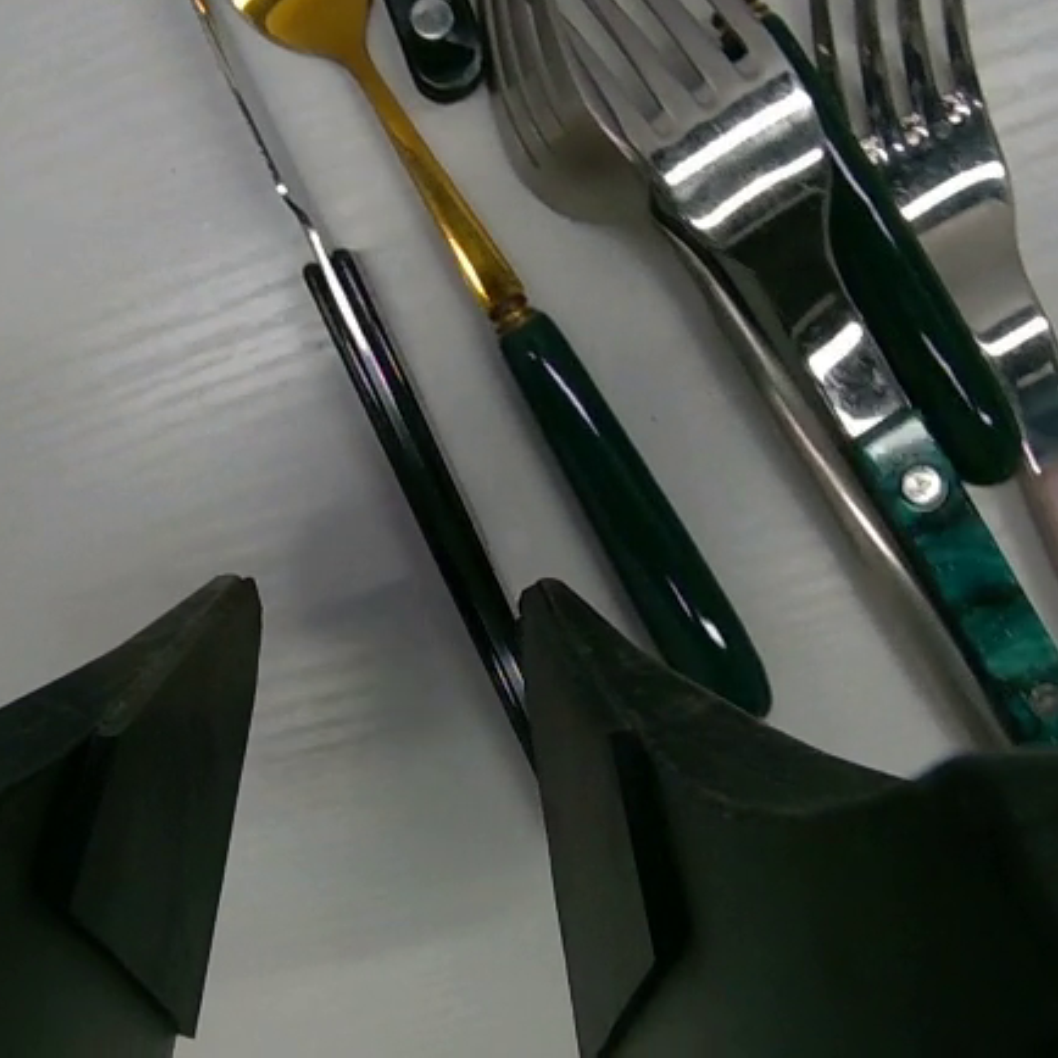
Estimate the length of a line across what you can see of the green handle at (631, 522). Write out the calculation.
Real span ≈ 1.3 cm
Endpoints: (600, 540), (666, 502)
Span in the image = √((666 − 600)² + (540 − 502)²) = 76 px
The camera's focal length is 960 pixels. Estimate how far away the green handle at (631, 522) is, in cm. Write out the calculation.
Distance = focal length × real span / span in the image = 960 × 1.3 / 76 = 16.4 cm
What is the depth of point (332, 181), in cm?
15.7
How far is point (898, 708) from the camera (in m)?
0.170
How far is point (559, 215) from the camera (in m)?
0.157
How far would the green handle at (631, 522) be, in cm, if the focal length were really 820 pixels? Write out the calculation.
Distance = focal length × real span / span in the image = 820 × 1.3 / 76 = 14.0 cm
